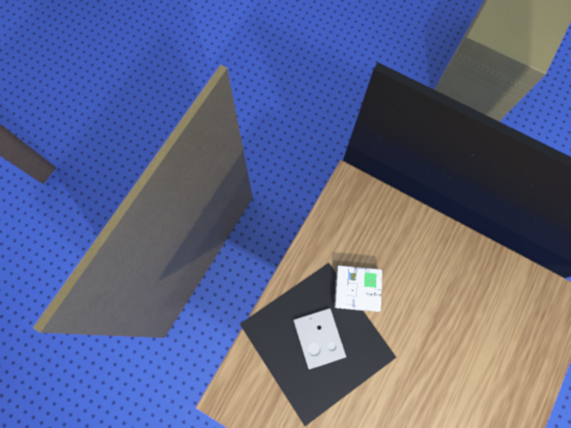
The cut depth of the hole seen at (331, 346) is 0.4cm.
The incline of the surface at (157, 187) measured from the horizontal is 90°.
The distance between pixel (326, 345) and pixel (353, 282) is 16.1cm.
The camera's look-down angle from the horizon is 74°.
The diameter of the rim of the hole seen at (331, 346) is 2.0cm.
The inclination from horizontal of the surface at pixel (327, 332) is 0°.
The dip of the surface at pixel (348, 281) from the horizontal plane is 0°.
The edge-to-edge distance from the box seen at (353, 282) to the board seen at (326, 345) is 1.1cm.
